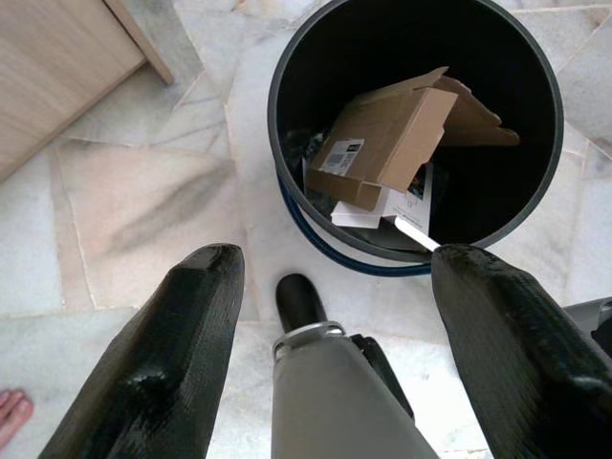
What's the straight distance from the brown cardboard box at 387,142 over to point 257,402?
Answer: Roughly 462 mm
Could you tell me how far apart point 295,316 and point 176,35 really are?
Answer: Roughly 531 mm
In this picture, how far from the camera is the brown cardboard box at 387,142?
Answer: Roughly 417 mm
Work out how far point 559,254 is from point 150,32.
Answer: Roughly 817 mm
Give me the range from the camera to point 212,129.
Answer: Roughly 677 mm
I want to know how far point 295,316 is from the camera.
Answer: Roughly 585 mm
